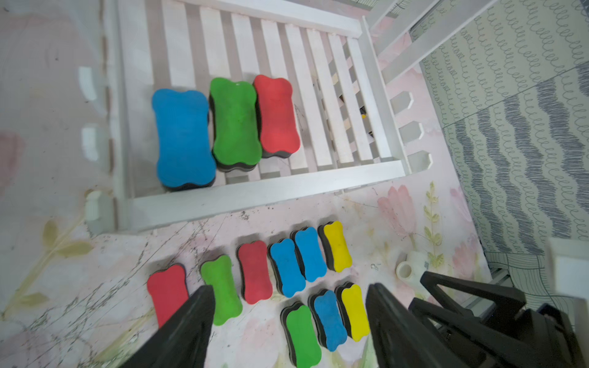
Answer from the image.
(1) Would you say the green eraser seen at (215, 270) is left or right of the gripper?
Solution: That's left.
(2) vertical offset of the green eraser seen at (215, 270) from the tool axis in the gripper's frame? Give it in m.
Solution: The gripper's vertical error to the green eraser seen at (215, 270), expressed in its own frame, is 0.122 m down.
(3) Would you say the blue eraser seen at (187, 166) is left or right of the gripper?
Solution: That's left.
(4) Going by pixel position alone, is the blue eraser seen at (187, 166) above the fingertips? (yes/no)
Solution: Yes.
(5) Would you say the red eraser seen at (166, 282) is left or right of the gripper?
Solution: That's left.
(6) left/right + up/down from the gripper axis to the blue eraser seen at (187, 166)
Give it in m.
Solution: The sideways and vertical offset from the gripper's axis to the blue eraser seen at (187, 166) is 0.073 m left and 0.030 m up.
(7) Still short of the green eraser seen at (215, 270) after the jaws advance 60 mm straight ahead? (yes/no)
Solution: Yes
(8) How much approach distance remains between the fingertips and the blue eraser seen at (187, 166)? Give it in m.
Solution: 0.071 m forward.
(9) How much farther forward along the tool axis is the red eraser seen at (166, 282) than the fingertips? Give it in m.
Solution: The red eraser seen at (166, 282) is 0.096 m ahead.
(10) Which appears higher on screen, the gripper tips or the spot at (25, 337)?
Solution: The gripper tips are higher in the camera image.
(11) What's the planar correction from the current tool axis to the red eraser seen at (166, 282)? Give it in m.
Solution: To center the red eraser seen at (166, 282) on the tool axis, the gripper moves 0.140 m left and 0.115 m down.
